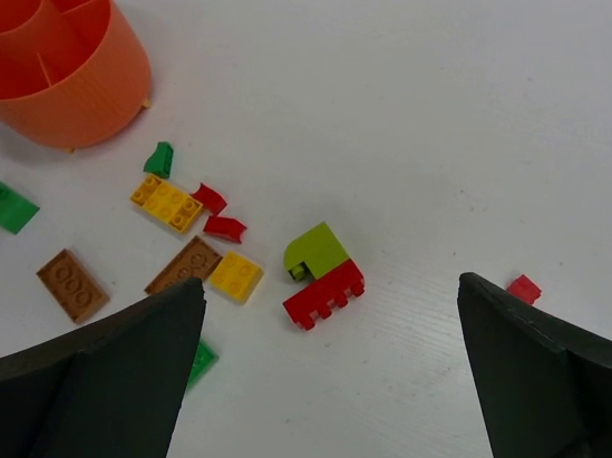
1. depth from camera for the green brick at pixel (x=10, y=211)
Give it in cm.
The depth is 39.7 centimeters.
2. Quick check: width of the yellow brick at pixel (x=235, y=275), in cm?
About 3.6 centimeters.
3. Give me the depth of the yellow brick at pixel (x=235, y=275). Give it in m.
0.358 meters, roughly.
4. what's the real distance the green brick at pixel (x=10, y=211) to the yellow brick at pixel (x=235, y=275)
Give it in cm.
Close to 22.7 centimeters.
